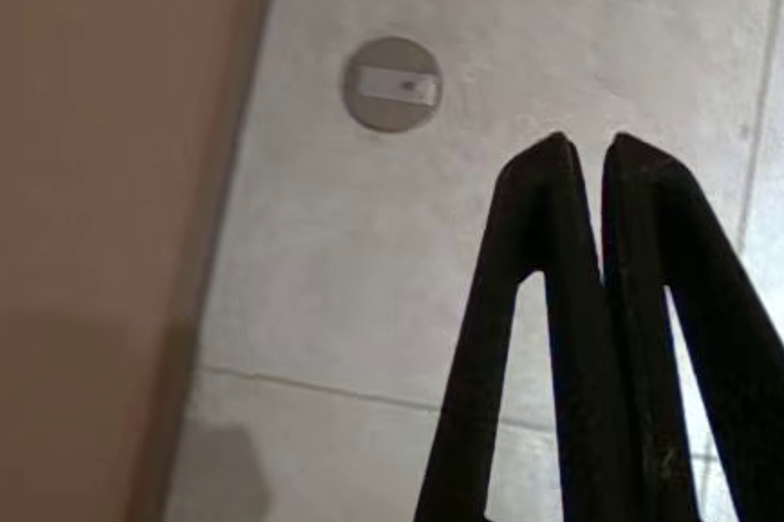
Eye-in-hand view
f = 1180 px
Q: Please work out how wide the small round metal floor fitting at pixel (392, 82) is.
A: Approximately 5.9 centimetres.
Q: What distance is the small round metal floor fitting at pixel (392, 82) from the camera at?
A: Approximately 70.2 centimetres.
